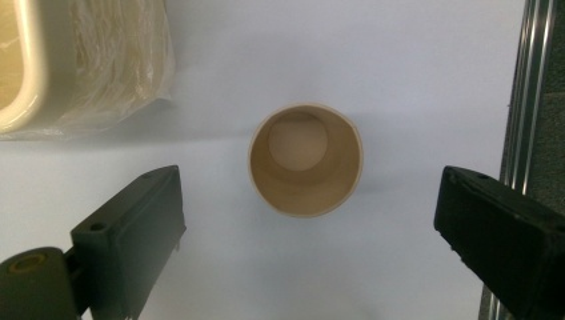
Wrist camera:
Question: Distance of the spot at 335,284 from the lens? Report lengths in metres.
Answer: Approximately 0.294 m.

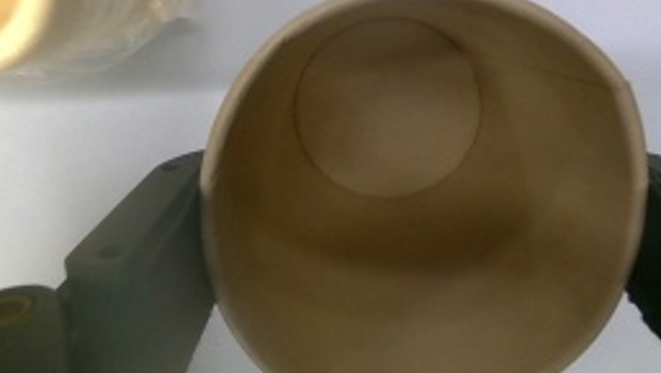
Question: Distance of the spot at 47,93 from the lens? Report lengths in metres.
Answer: Approximately 0.299 m.

